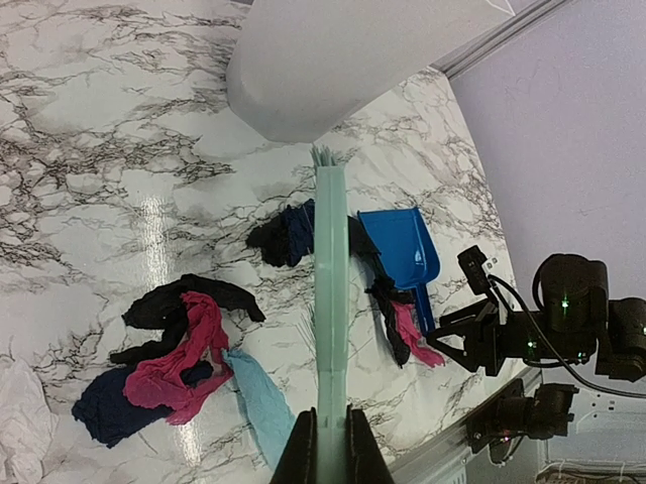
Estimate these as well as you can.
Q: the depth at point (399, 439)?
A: around 38.7 cm
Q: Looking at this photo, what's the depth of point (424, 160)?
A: around 56.4 cm
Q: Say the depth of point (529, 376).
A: around 60.3 cm
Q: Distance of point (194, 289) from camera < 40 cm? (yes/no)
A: yes
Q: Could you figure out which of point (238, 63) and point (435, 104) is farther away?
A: point (435, 104)
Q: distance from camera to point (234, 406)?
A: around 29.7 cm
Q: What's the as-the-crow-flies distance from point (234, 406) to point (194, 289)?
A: around 12.0 cm
